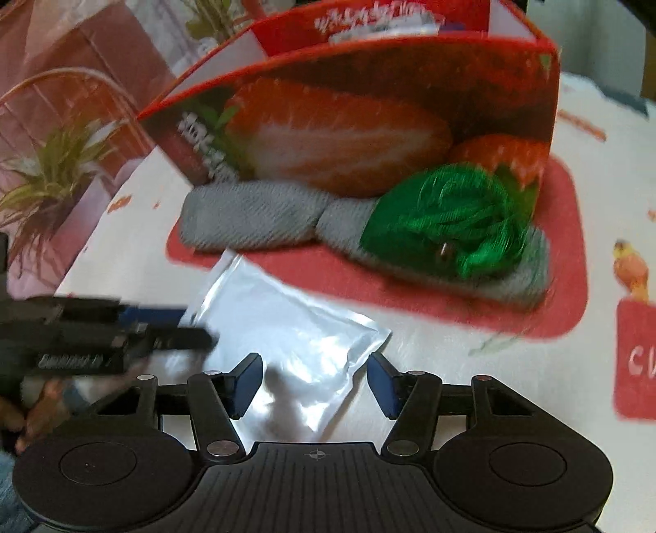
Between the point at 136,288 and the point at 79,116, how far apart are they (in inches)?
13.66

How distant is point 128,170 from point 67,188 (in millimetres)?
125

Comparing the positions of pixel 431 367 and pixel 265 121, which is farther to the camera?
pixel 265 121

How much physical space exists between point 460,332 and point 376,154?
0.389 ft

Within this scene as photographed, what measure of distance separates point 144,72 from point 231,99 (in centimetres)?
45.2

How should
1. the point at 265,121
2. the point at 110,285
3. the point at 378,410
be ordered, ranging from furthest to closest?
the point at 110,285
the point at 265,121
the point at 378,410

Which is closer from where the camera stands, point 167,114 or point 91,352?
point 91,352

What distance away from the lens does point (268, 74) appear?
5.64 inches

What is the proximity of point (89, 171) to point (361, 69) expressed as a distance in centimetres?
48.9

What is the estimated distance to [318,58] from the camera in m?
0.13

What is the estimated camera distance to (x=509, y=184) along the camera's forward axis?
15.3cm

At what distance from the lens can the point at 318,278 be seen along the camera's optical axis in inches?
8.34

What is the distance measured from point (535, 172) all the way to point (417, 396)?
14.9cm

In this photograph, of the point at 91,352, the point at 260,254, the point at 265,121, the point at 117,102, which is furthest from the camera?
the point at 117,102

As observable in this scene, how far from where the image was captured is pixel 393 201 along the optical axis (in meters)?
0.15

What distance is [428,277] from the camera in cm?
16.1

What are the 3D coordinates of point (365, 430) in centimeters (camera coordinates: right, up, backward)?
(2.7, -7.9, -15.3)

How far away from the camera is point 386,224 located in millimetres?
144

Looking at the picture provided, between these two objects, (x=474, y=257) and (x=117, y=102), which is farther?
(x=117, y=102)

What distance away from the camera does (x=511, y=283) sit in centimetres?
13.5

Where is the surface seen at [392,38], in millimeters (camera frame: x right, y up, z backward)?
(36, 115, -104)

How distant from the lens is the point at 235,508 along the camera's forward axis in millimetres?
42

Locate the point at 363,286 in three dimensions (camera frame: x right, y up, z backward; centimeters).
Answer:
(3.1, -0.1, -19.7)
